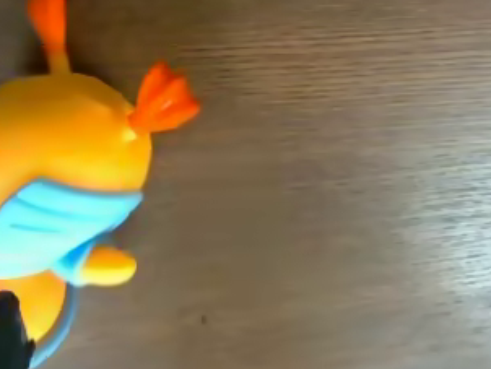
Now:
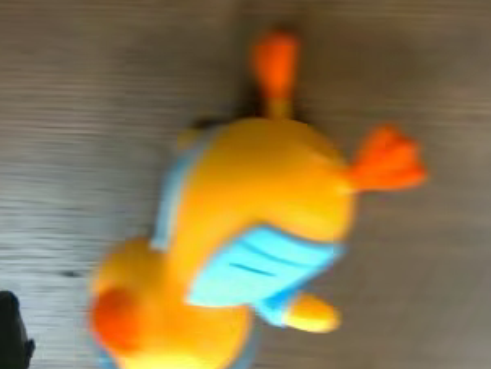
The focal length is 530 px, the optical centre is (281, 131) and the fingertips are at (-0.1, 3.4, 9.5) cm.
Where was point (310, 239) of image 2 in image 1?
[95, 190]
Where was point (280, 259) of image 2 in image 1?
[64, 213]
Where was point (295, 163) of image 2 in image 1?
[71, 113]
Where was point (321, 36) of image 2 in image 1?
out of view
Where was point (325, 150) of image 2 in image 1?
[112, 100]
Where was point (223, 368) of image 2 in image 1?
[40, 343]
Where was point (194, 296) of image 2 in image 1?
out of view
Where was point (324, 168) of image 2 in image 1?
[108, 117]
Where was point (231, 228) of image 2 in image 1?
[8, 189]
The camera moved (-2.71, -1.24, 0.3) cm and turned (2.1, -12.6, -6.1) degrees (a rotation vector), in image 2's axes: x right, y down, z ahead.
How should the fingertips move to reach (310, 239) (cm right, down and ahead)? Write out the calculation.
Match in image 1: (95, 190)
Lens distortion: small
Without the rotation = (95, 190) rotated by (-2.1, 12.6, 6.1) degrees = (212, 193)
Disparity in x = 212 − 310 = -98 px
Pixels from centre = 212 − 281 = -69 px
Depth = (focal length × move right − pixels from centre × move ahead) ÷ disparity = (530 × (-2.71) − (-69) × 0.3) ÷ (-98) = (-1436.3 − (-20.7)) ÷ (-98) = -1415.6 ÷ (-98) = 14.4 cm
Right of the camera = (x − centre x) × depth ÷ focal length = (310 − 281) × 14.4 ÷ 530 = 0.8 cm
Down from the camera = (y − centre y) × depth ÷ focal length = (239 − 131) × 14.4 ÷ 530 = 2.9 cm
From the fingertips = (right, down, depth) − fingertips = (0.8, 2.9, 14.4) − (-0.1, 3.4, 9.5) = (0.9, -0.5, 4.9) cm
Would the fingertips close on that exact spot? no
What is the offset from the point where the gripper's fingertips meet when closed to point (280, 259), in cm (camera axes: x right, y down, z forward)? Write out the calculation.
Match in image 1: (64, 213)
Lens distortion: small
Without the rotation = (64, 213) rotated by (-2.1, 12.6, 6.1) degrees = (182, 211)
Disparity in x = 182 − 280 = -98 px
Pixels from centre = 182 − 281 = -99 px
Depth = (focal length × move right − pixels from centre × move ahead) ÷ disparity = (530 × (-2.71) − (-99) × 0.3) ÷ (-98) = (-1436.3 − (-29.7)) ÷ (-98) = -1406.6 ÷ (-98) = 14.4 cm
Right of the camera = (x − centre x) × depth ÷ focal length = (280 − 281) × 14.4 ÷ 530 = 0.0 cm
Down from the camera = (y − centre y) × depth ÷ focal length = (259 − 131) × 14.4 ÷ 530 = 3.5 cm
From the fingertips = (right, down, depth) − fingertips = (0.0, 3.5, 14.4) − (-0.1, 3.4, 9.5) = (0.1, 0.1, 4.9) cm
Would the fingertips close on that exact spot? no
